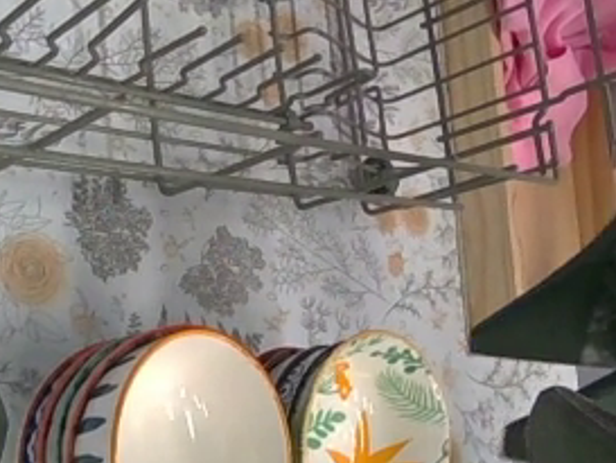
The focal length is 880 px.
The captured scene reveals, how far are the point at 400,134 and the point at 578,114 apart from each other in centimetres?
24.5

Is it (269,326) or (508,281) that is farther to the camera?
(508,281)

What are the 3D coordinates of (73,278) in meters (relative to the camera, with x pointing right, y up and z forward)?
(-0.133, -0.027, 0.493)

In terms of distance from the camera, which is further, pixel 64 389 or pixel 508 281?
pixel 508 281

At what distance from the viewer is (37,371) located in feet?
1.52

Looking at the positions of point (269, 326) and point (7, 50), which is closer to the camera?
point (7, 50)

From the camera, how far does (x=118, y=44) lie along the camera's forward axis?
551 mm

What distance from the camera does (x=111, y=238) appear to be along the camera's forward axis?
518 mm

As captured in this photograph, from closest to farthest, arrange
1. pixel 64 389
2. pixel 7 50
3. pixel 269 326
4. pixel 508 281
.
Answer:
pixel 64 389 < pixel 7 50 < pixel 269 326 < pixel 508 281

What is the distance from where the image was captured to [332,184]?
67.3 centimetres

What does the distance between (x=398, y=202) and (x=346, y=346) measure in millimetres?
259

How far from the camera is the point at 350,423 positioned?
517 mm

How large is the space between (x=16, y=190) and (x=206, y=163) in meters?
0.14

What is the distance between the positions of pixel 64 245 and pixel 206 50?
0.18m

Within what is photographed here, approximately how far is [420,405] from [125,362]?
8.21 inches

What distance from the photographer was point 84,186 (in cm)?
51.1

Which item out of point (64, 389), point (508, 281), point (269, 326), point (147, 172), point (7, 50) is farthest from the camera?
point (508, 281)

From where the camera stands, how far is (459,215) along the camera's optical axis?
2.579 feet

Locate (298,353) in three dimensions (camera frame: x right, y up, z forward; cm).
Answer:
(-0.5, -6.9, 48.9)

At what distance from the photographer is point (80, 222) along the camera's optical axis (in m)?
0.51

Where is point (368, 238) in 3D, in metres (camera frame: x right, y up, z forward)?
(0.047, -0.006, 0.692)

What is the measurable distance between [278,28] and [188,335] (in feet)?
1.11

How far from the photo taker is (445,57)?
32.12 inches
